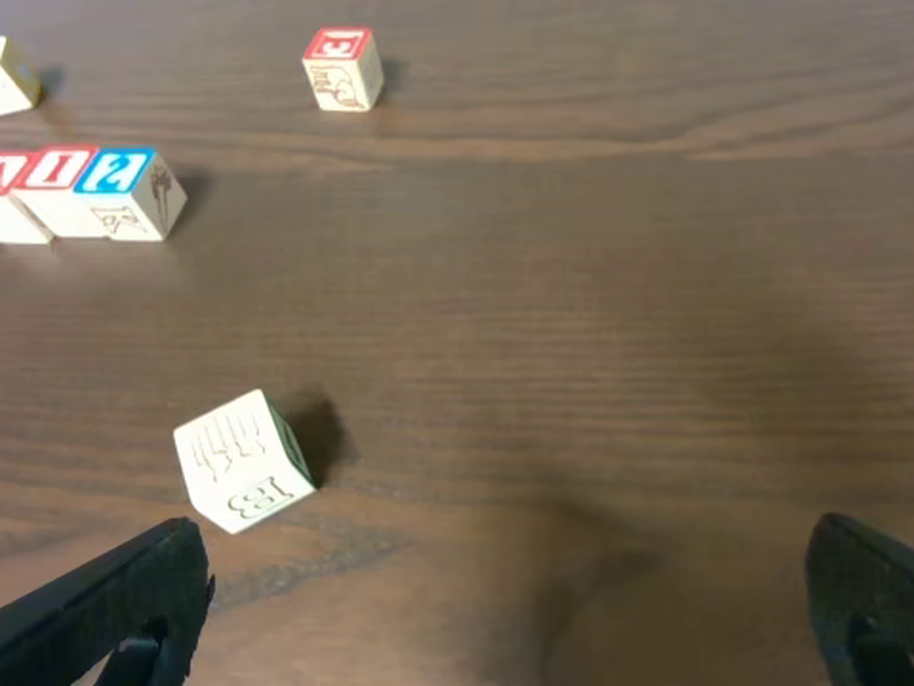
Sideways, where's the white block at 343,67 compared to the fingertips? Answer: left: 0.079 meters
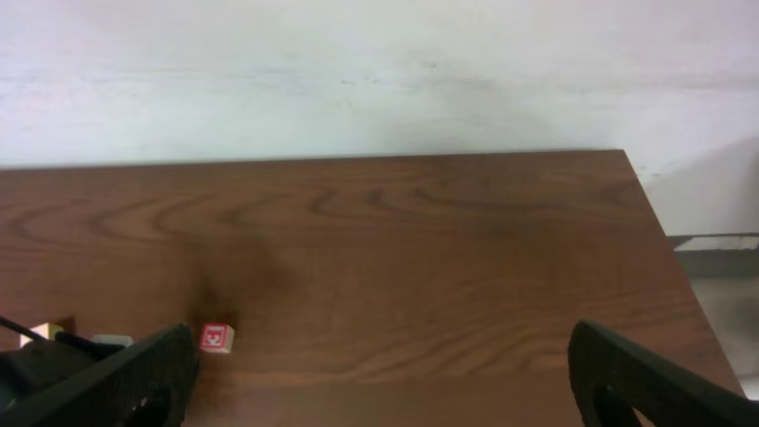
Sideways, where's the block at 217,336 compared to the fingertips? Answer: left: 0.198 meters
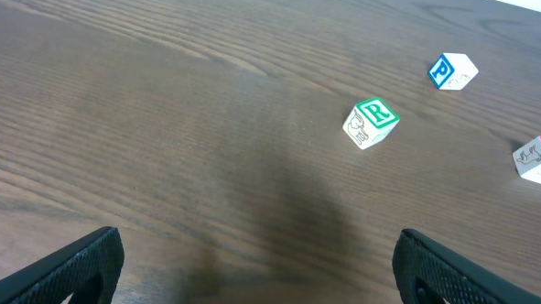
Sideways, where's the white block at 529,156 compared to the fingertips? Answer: right: 0.253 meters
